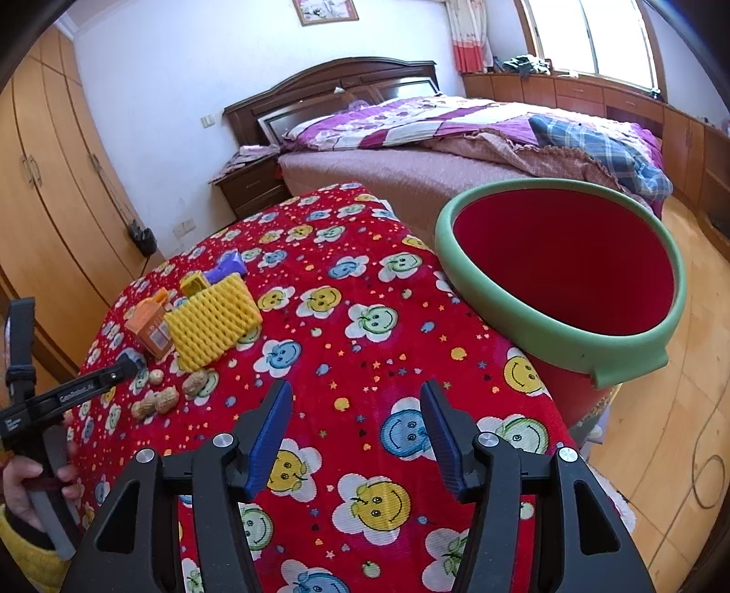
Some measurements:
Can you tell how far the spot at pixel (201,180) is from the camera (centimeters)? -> Estimated at 167.0 centimeters.
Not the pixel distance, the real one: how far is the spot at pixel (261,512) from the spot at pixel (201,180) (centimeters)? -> 218.0 centimeters
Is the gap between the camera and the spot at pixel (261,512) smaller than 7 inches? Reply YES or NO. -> YES
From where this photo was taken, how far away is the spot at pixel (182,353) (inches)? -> Close to 7.7 inches.
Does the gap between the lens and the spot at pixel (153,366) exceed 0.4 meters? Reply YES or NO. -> NO
